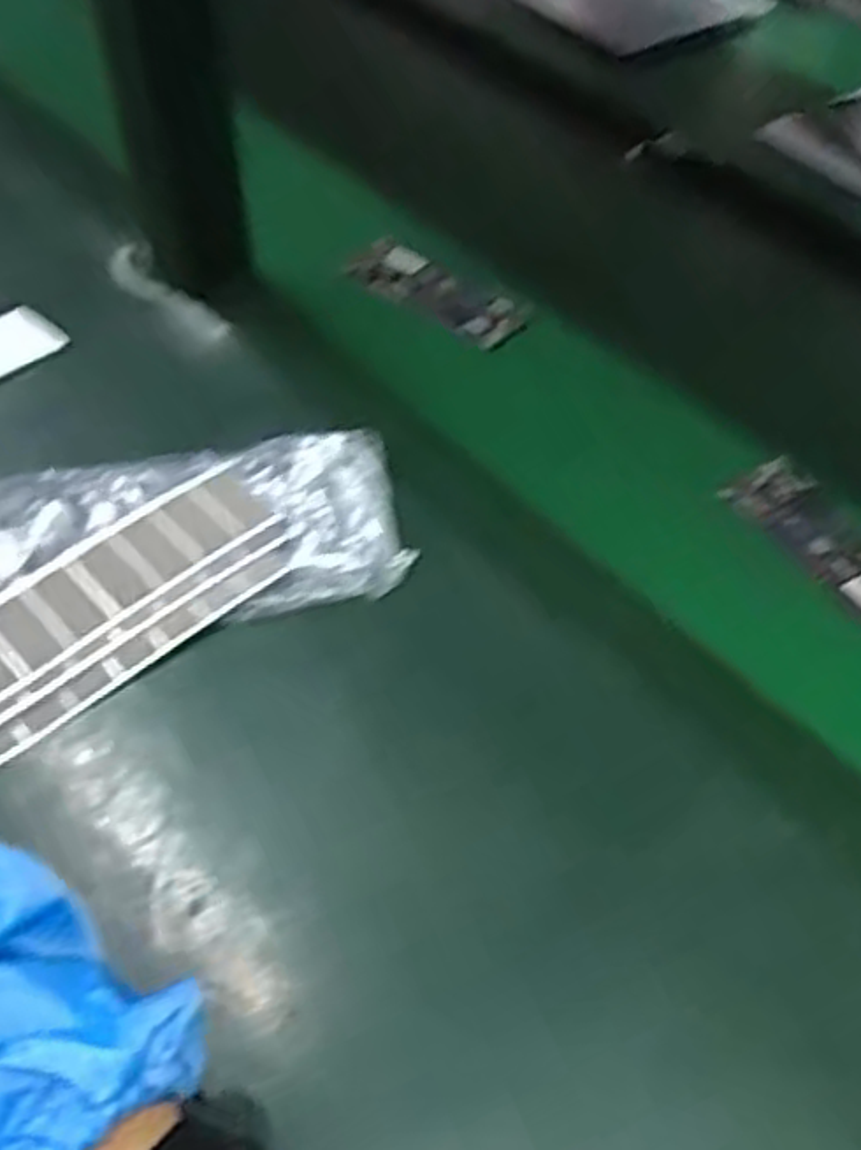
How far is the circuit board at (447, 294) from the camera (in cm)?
62.7
